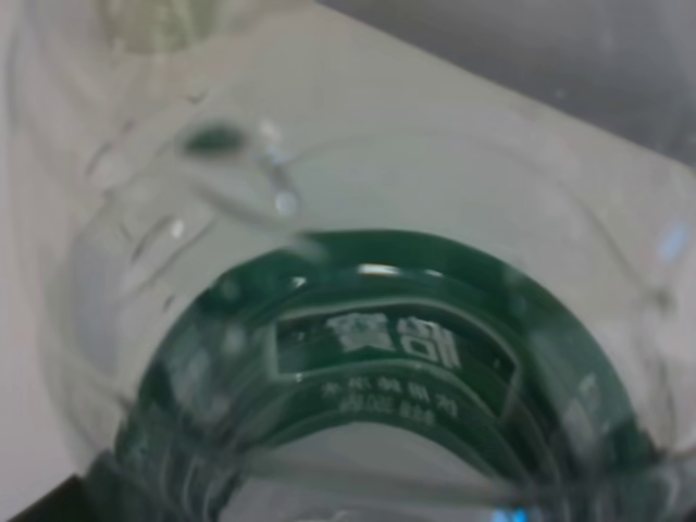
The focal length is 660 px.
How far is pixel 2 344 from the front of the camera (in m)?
0.188

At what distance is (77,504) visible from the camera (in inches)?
3.26

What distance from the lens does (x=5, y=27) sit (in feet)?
0.951

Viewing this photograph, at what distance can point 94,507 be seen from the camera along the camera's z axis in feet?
0.289
